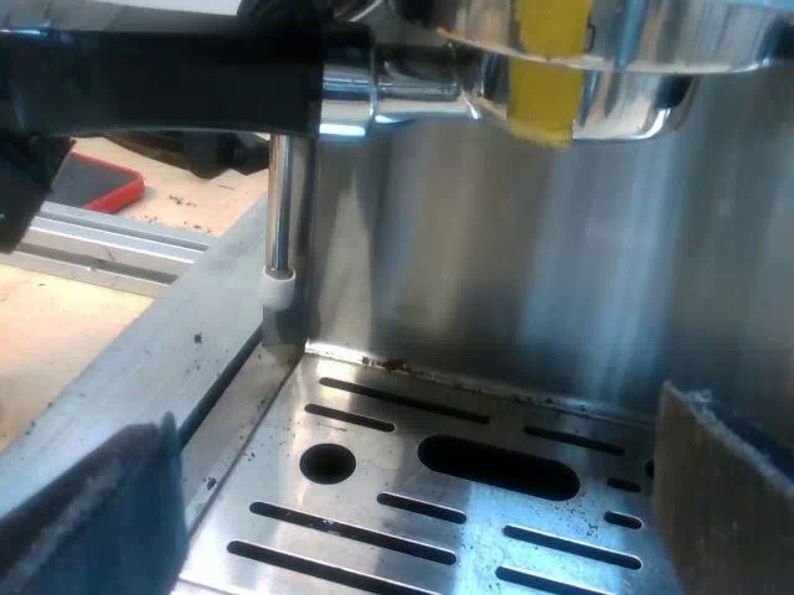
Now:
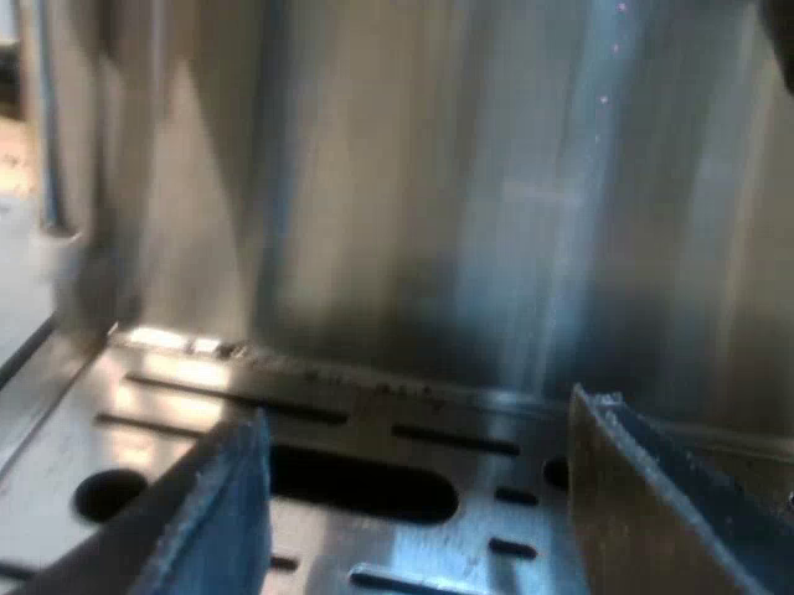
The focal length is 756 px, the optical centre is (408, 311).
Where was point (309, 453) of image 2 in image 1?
[463, 442]
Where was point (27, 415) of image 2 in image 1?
[255, 405]
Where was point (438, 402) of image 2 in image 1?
[558, 410]
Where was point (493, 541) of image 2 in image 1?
[607, 513]
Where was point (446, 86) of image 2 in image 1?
[581, 174]
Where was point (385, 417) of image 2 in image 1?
[517, 419]
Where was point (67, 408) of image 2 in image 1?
[283, 400]
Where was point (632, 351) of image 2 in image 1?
[715, 378]
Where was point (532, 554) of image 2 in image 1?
[637, 525]
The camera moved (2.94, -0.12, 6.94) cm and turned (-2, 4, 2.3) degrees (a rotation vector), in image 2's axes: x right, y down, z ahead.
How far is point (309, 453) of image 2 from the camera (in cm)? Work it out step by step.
In image 1: (463, 442)
Lens distortion: small
Without the rotation = (463, 442) rotated by (2, -4, -2.3) degrees = (415, 413)
Shift in x = 415 - 309 = 106 px
Pixels from centre = 415 - 408 = 7 px
Depth = (focal length × move right - pixels from centre × move ahead) / shift = (756 × 2.94 - 7 × 6.94) / 106 = (2222.64 - 48.58) / 106 = 2174.06 / 106 = 20.5 cm
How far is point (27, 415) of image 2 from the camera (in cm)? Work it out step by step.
In image 1: (255, 405)
Lens distortion: small
Without the rotation = (255, 405) rotated by (2, -4, -2.3) degrees = (203, 387)
Shift in x = 203 - 27 = 176 px
Pixels from centre = 203 - 408 = -205 px
Depth = (focal length × move right - pixels from centre × move ahead) / shift = (756 × 2.94 - (-205) × 6.94) / 176 = (2222.64 - (-1422.7)) / 176 = 3645.34 / 176 = 20.7 cm
